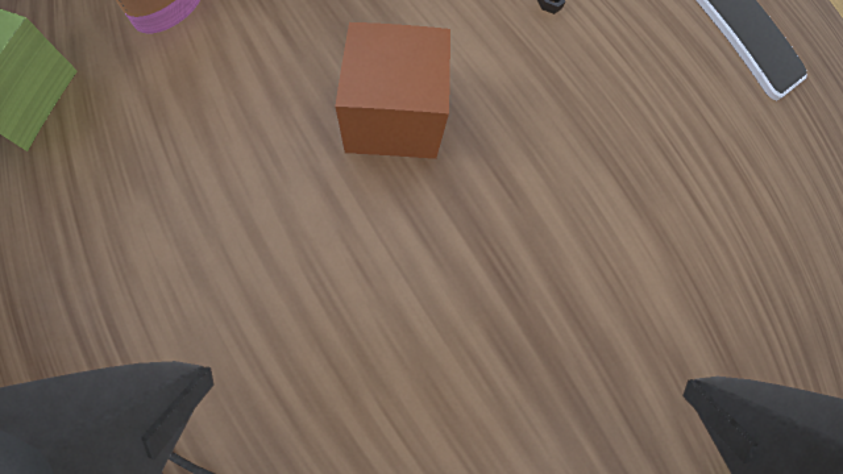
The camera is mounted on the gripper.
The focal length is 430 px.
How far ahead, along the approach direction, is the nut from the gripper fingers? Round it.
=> 6 in
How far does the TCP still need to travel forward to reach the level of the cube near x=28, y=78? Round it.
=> 3 in
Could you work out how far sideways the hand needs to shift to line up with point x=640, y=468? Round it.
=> right: 3 in
